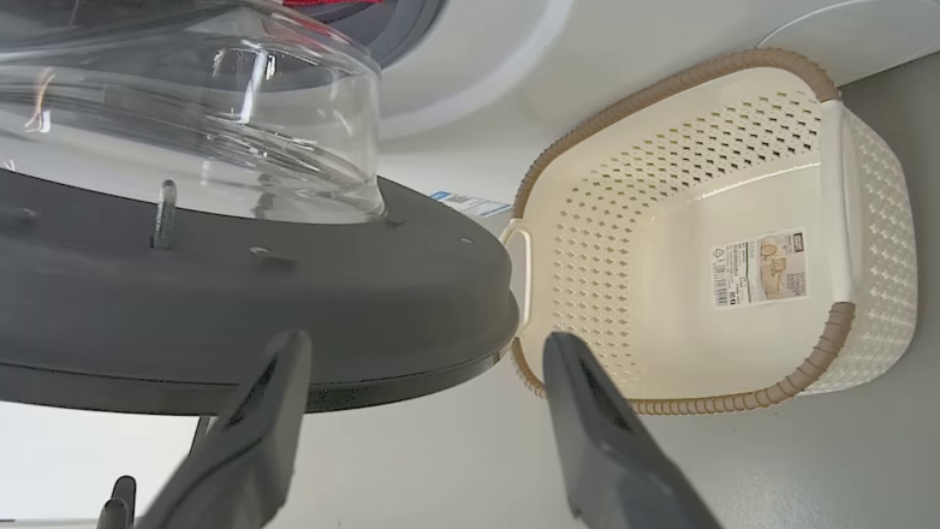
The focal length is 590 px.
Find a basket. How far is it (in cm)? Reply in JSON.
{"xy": [636, 218], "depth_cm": 58.6}
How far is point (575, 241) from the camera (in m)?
0.578
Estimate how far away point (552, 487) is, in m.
0.665
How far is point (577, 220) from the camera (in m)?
0.575
